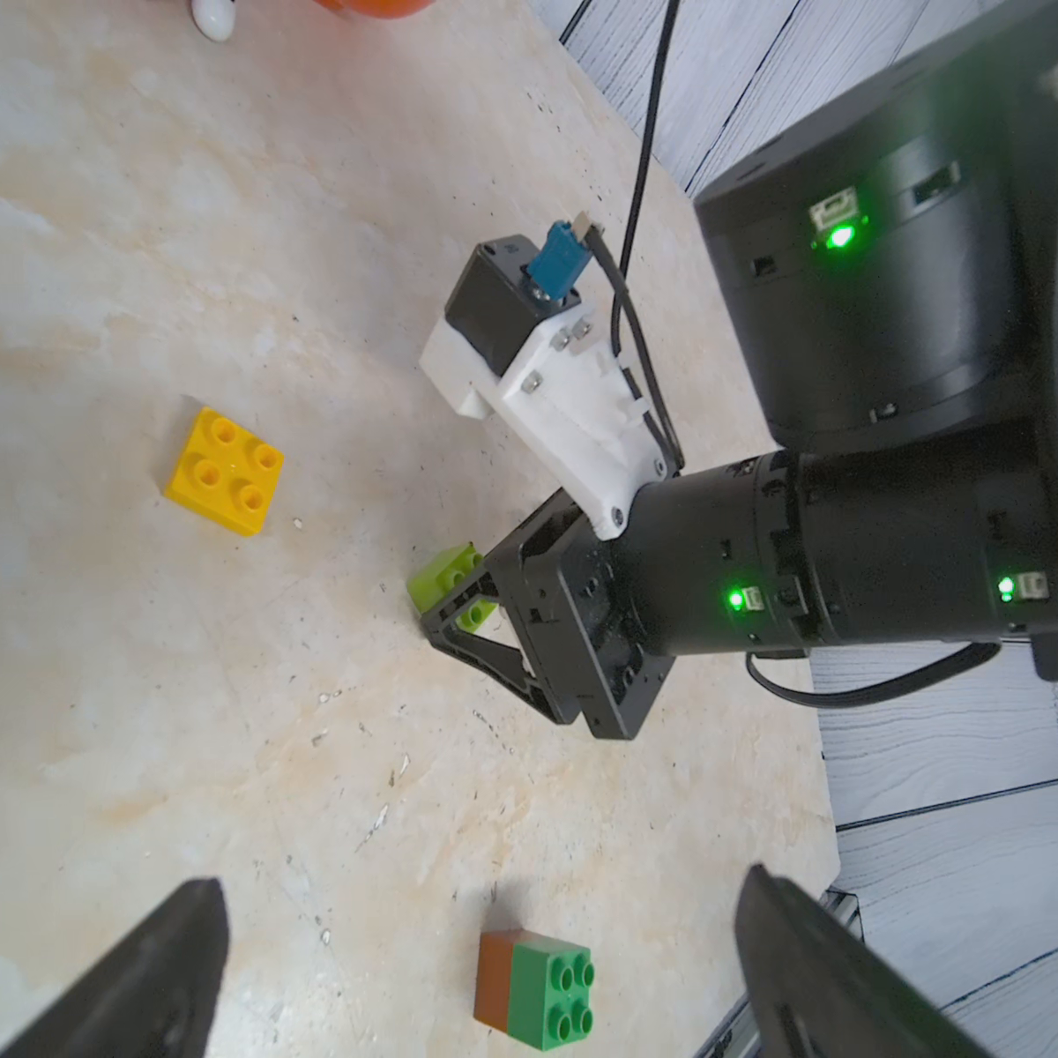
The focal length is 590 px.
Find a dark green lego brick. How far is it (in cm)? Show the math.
Pixel: (552, 979)
Opposite edges: (509, 990), (589, 994)
Size in pixels = √((589 - 509)² + (994 - 990)²) = 80 px
Actual size ≈ 3.4 cm
Distance from the camera = focal length · actual size / size in pixels = 590 · 3.4 / 80 = 25.1 cm
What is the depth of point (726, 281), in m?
0.111
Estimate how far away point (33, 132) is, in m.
0.183
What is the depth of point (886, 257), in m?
0.093
